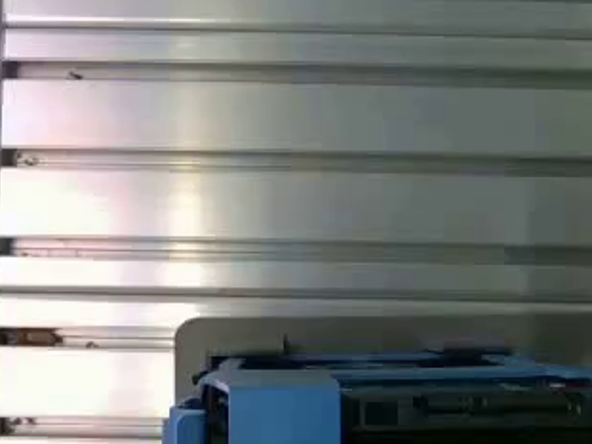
What's the as-the-crow-flies distance from the point at [417, 330] to the point at [311, 14]? I need it in meters.
Answer: ~0.151 metres
Compute the depth of the point at [206, 321] in camera coordinates. I need it in meters.
Answer: ~0.327 metres
Give me the range from the camera to the point at [417, 330]. I need it in meters.
Answer: ~0.325 metres
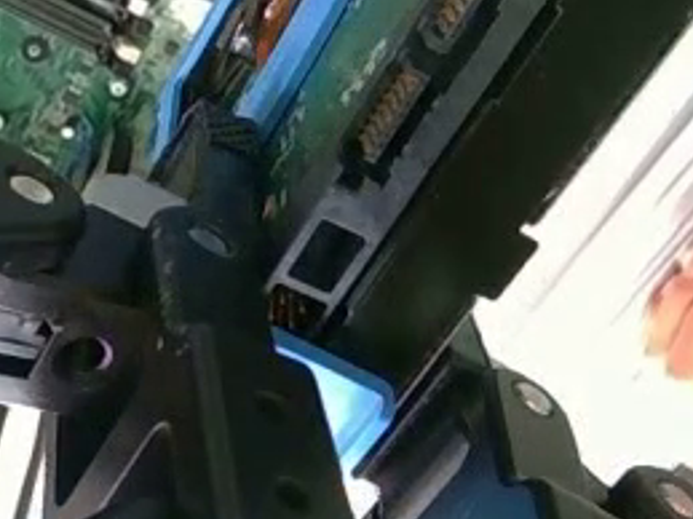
What's the as-the-crow-flies distance from the point at [54, 215] to the point at [135, 263]? I need it in meters.
Answer: ~0.014 metres
Compute the depth of the point at [474, 445] in camera coordinates. I need it in meters.
Answer: ~0.122 metres
Give me the range from the camera to the point at [135, 263]. I need it in meters.
Answer: ~0.116 metres
